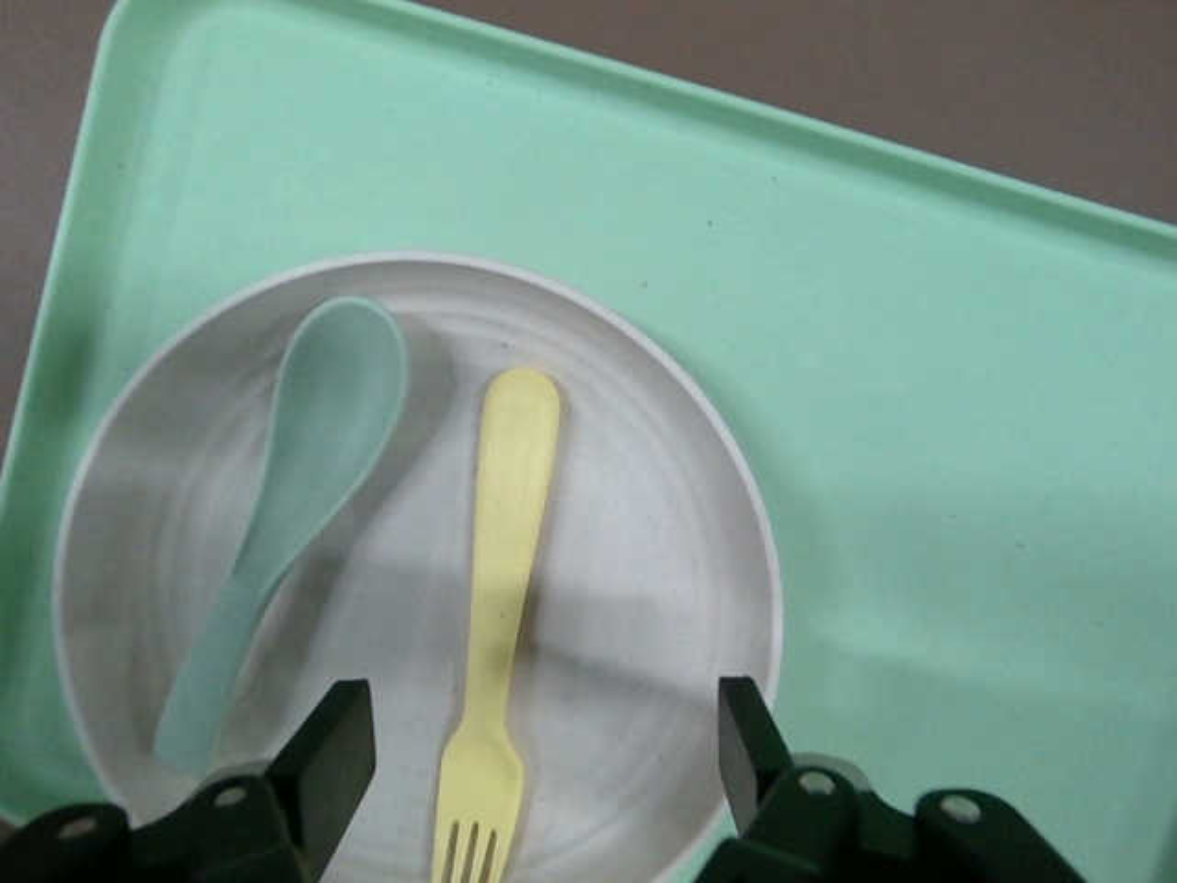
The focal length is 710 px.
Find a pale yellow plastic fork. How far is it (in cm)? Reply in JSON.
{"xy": [480, 782], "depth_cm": 20.8}
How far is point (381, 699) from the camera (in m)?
0.215
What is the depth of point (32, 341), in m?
0.201
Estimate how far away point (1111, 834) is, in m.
0.215
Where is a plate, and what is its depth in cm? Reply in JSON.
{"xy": [655, 587], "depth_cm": 21.2}
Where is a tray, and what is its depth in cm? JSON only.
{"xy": [929, 348], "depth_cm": 20.8}
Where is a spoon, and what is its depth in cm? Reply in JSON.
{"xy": [341, 387], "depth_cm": 19.5}
